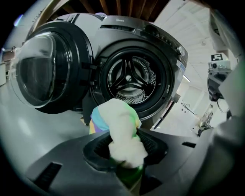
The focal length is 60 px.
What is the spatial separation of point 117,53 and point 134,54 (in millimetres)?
91

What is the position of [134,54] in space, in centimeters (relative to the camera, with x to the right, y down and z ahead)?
(5.5, -22.6, 25.0)

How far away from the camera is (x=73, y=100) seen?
24.7 centimetres

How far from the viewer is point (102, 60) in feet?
0.826

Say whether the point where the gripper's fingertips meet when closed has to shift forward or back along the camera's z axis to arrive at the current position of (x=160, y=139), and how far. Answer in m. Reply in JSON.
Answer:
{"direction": "back", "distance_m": 0.063}

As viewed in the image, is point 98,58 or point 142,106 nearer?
point 98,58

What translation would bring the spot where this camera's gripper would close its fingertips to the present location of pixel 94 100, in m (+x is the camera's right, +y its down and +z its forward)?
(-0.184, -0.039, 0.226)

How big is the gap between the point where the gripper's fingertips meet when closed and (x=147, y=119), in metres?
0.363

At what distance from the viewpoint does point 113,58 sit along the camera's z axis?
254 mm

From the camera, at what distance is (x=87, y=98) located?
0.340m

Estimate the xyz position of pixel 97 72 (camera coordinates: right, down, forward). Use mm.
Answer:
(-139, -137, 275)

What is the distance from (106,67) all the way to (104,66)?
1.3 cm

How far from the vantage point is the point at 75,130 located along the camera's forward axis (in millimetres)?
375

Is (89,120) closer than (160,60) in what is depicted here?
No

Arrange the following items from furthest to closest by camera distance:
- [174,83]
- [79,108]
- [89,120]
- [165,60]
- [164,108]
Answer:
1. [79,108]
2. [89,120]
3. [164,108]
4. [174,83]
5. [165,60]

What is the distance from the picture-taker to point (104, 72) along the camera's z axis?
281 mm

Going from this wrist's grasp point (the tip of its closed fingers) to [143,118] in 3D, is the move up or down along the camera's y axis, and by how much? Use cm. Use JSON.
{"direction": "down", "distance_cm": 9.3}

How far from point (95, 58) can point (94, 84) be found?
0.447 ft

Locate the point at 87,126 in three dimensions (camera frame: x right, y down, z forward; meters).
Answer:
(-0.325, 0.258, 0.453)

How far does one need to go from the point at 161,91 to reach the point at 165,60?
184 mm

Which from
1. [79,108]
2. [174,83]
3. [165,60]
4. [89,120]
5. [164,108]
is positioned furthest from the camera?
[79,108]

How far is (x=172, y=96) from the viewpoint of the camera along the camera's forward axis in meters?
0.324

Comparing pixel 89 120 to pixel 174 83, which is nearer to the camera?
pixel 174 83

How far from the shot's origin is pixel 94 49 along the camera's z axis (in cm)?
22.3

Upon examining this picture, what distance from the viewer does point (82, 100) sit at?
35.0 centimetres

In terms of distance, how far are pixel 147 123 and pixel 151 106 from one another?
0.527 feet

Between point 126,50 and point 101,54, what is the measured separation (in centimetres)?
13.1
